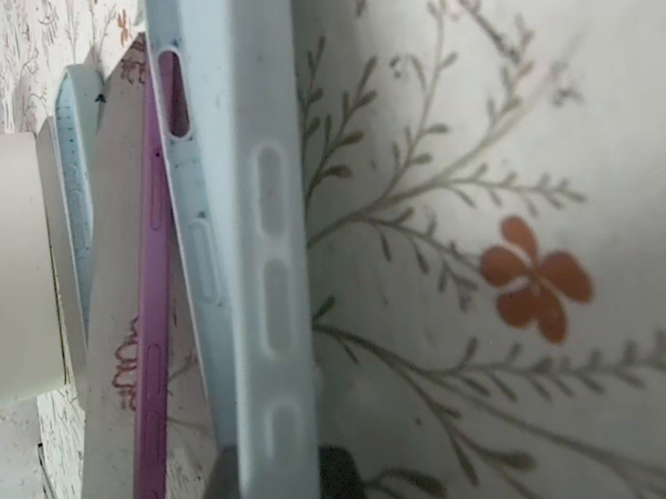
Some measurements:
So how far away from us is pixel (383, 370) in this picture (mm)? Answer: Along the camera's viewing axis, pixel (383, 370) is 106 millimetres out.
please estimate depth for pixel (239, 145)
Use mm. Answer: The distance from the camera to pixel (239, 145) is 78 millimetres.
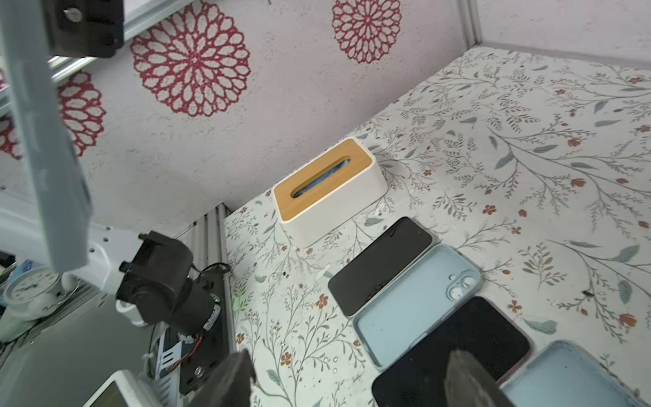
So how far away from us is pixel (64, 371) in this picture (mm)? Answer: Along the camera's viewing axis, pixel (64, 371) is 629 millimetres out.
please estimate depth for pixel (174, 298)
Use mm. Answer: The distance from the camera to pixel (174, 298) is 438 millimetres.
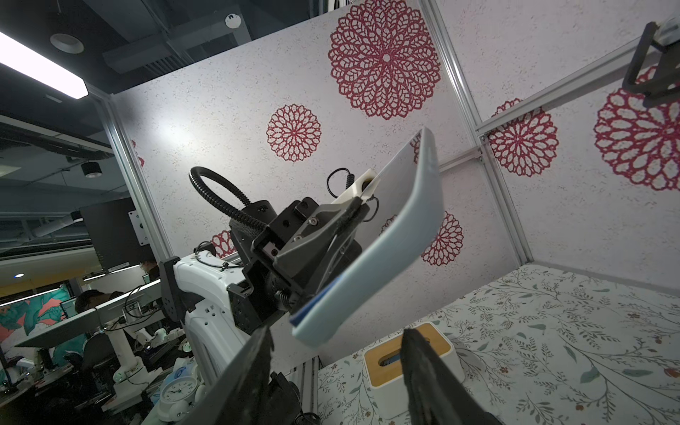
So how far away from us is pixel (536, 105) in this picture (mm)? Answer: Along the camera's viewing axis, pixel (536, 105) is 569 millimetres out.
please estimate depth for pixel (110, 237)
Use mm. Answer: The distance from the camera to pixel (110, 237) is 748 millimetres.
